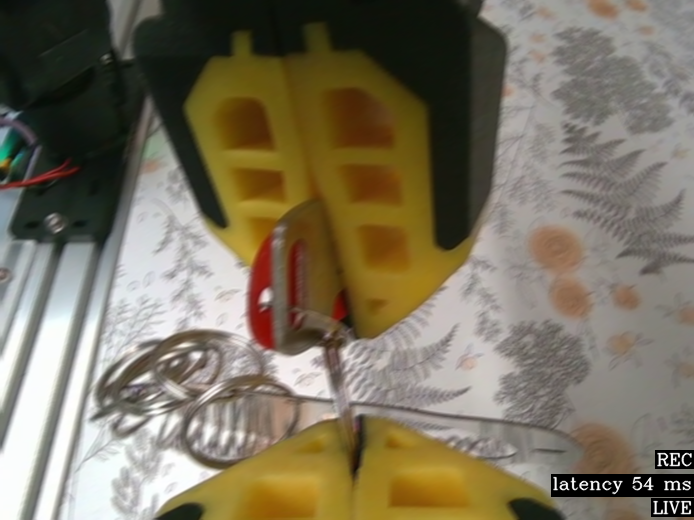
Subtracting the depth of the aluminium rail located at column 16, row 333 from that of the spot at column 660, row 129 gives 4.1 in.
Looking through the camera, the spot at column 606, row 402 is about 12.0 in away.
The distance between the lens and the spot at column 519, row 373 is 12.4 in.
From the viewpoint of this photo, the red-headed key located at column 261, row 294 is 3.0 in away.
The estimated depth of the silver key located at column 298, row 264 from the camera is 3.2 in.
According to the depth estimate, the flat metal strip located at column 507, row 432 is 11.6 in from the camera.
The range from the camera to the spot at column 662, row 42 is 19.5 in.
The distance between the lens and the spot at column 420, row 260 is 3.4 in.
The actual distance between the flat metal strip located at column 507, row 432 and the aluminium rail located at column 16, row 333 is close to 12.7 in.
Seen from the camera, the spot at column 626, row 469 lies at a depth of 11.2 in.
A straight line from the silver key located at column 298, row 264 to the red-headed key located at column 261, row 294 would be 0.3 in long.
